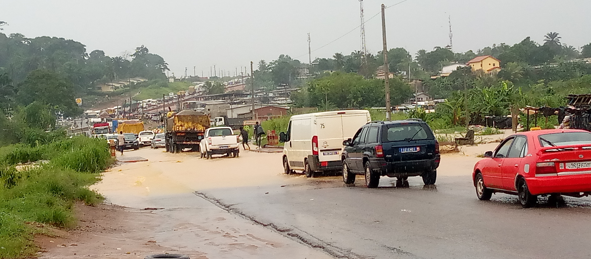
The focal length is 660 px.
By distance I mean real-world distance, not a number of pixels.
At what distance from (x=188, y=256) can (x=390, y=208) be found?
569 cm

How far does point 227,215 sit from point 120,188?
8.81 m

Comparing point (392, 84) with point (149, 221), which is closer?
point (149, 221)

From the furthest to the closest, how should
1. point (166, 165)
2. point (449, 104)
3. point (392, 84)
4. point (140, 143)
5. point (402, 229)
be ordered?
point (392, 84)
point (140, 143)
point (449, 104)
point (166, 165)
point (402, 229)

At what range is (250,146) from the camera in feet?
164

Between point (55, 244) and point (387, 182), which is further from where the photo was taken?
point (387, 182)

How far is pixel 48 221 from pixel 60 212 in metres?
0.49

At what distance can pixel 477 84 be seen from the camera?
249 feet

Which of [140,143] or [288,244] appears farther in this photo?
[140,143]

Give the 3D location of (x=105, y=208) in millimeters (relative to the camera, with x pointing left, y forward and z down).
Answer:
(4222, 14781, 1754)

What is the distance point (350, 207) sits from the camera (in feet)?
42.7

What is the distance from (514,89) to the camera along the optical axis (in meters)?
52.8

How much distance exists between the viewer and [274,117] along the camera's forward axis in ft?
214

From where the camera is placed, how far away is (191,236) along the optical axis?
10.5m

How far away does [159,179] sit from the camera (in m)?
24.7

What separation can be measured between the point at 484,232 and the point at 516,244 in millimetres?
999

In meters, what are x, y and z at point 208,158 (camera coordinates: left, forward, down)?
(4.78, 36.31, 1.61)

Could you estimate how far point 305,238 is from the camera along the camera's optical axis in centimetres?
974

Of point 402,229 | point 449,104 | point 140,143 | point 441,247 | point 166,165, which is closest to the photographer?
point 441,247

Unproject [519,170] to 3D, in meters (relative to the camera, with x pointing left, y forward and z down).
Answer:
(-3.82, 11.34, 0.71)

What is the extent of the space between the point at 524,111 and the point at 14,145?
1361 inches

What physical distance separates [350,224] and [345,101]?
62.9m

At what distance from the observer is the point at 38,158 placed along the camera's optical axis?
35719 mm
